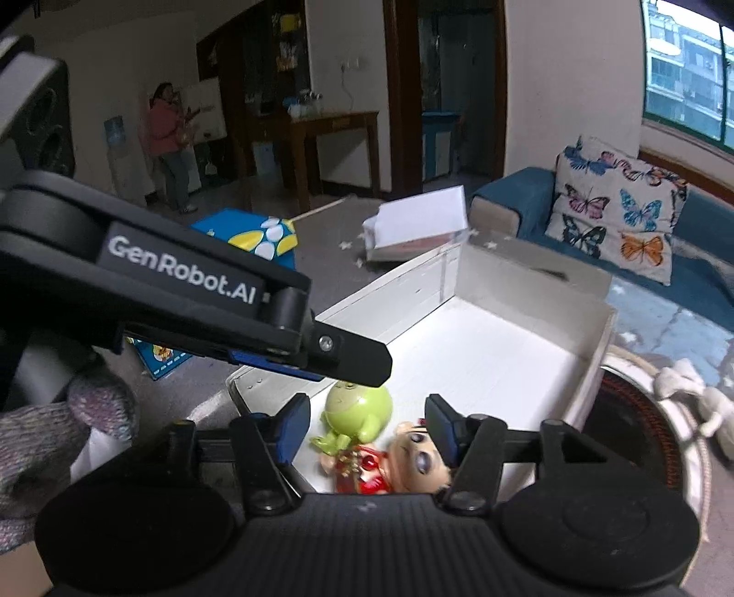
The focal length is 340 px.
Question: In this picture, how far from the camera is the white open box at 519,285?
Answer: approximately 33.0 cm

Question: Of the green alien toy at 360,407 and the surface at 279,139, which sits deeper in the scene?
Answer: the surface at 279,139

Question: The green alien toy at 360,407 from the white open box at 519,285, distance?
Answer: approximately 21.8 cm

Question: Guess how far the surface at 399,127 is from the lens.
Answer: approximately 215.4 cm

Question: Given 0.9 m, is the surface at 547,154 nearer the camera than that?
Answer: no

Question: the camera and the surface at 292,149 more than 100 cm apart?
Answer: yes

